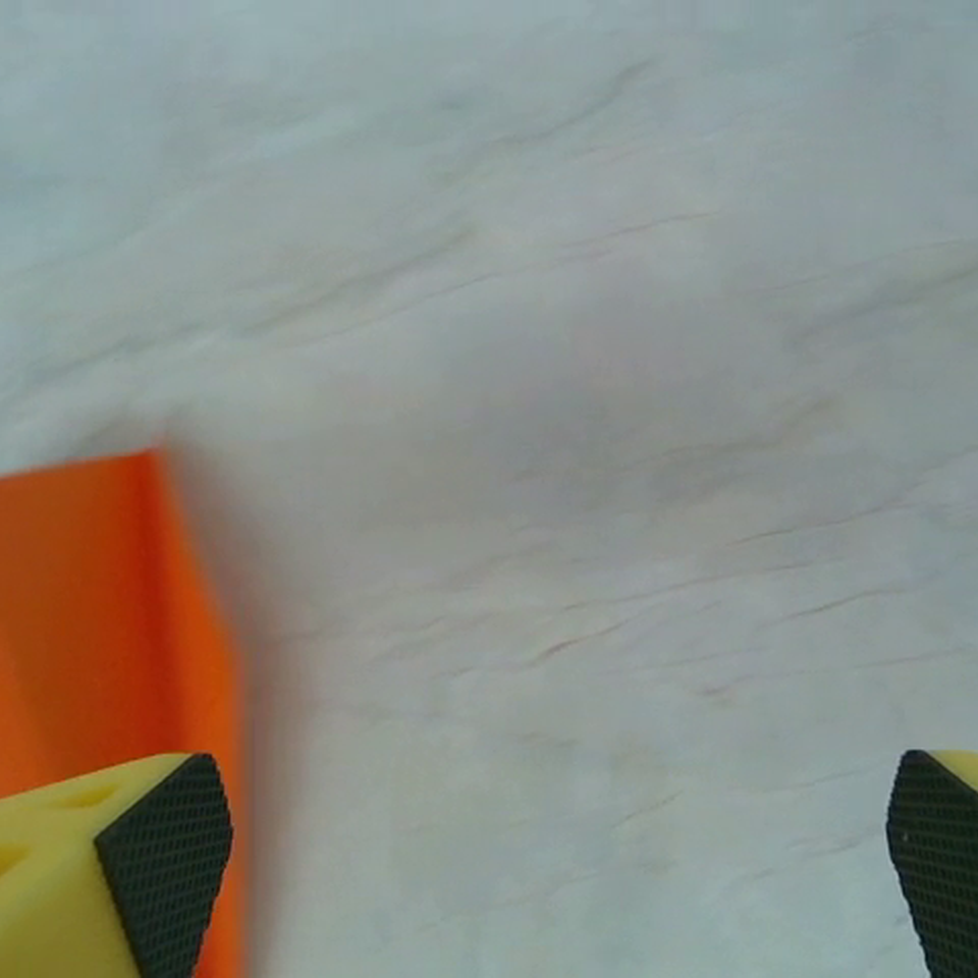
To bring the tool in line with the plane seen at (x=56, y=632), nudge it left.
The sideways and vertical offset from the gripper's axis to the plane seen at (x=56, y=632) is 14.9 centimeters left and 7.1 centimeters down.
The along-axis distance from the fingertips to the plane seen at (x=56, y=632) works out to 12.7 centimeters.
